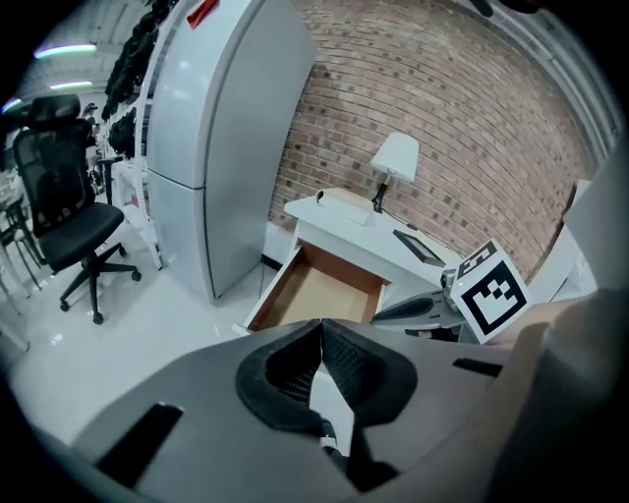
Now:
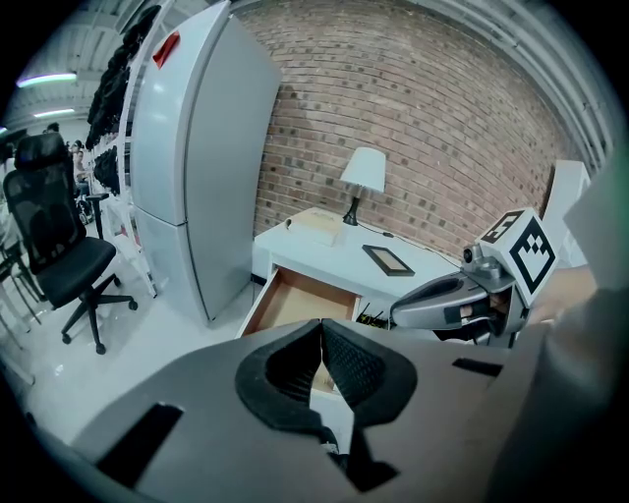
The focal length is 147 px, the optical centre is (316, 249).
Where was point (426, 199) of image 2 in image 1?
[451, 197]
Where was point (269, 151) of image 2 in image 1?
[296, 128]
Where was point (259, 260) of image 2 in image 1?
[272, 242]
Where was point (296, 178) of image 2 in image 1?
[321, 158]
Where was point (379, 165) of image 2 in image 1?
[413, 153]
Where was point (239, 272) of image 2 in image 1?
[250, 251]
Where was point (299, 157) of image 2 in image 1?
[327, 137]
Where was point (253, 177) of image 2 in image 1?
[276, 152]
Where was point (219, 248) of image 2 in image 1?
[234, 221]
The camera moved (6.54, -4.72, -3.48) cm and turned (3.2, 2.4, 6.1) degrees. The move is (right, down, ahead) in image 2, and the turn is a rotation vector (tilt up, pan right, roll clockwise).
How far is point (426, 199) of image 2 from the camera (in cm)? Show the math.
In image 1: (451, 197)
Lens distortion: too large to triangulate
Depth by eye: about 72.7 cm
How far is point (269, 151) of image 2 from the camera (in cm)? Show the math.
In image 1: (296, 128)
Lens distortion: too large to triangulate
Depth by eye: about 81.5 cm
